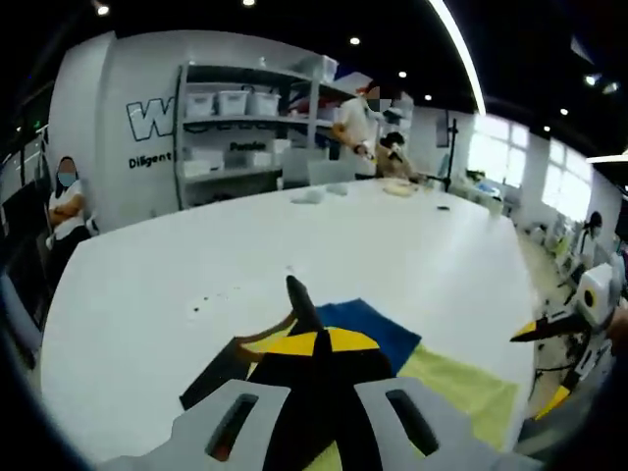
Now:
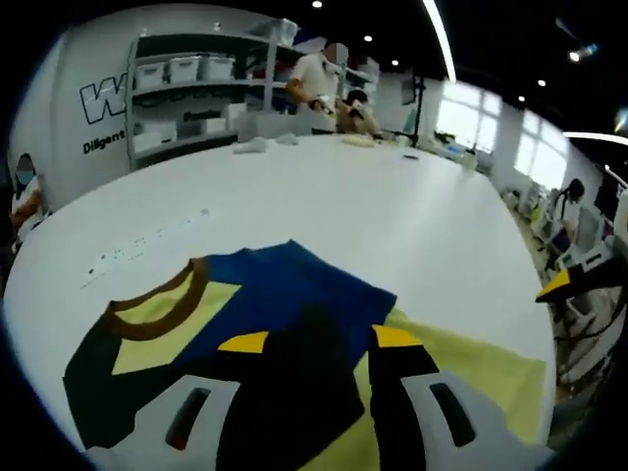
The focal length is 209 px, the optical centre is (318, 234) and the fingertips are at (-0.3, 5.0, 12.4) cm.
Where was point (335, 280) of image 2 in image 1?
[381, 325]
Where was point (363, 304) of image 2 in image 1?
[400, 342]
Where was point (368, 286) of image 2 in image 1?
[403, 329]
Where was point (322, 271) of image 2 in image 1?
[374, 318]
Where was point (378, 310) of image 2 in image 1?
[407, 348]
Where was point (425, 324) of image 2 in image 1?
[437, 353]
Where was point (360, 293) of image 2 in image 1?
[397, 335]
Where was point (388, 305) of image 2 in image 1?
[414, 344]
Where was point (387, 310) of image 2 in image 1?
[413, 348]
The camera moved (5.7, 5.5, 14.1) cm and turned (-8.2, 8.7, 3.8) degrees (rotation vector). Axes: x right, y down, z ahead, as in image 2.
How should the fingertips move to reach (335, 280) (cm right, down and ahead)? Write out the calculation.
Match in image 1: (381, 325)
Lens distortion: too large to triangulate
Depth ≈ 20.4 cm
Right of the camera = (x - centre x) × depth / focal length = (335 - 318) × 20.4 / 209 = 1.7 cm
Down from the camera = (y - centre y) × depth / focal length = (280 - 234) × 20.4 / 209 = 4.5 cm
Offset = (right, down, depth) - fingertips = (1.7, 4.5, 20.4) - (-0.3, 5.0, 12.4) = (2.0, -0.5, 8.0) cm
Would closing now pinch that exact spot? no
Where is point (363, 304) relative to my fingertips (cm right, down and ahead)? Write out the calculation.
Match in image 1: (400, 342)
Lens distortion: too large to triangulate
Depth ≈ 18.0 cm
Right of the camera ≈ 4.1 cm
Down from the camera ≈ 6.4 cm
Offset = (right, down, depth) - fingertips = (4.1, 6.4, 18.0) - (-0.3, 5.0, 12.4) = (4.4, 1.4, 5.6) cm
Would closing now pinch that exact spot? no
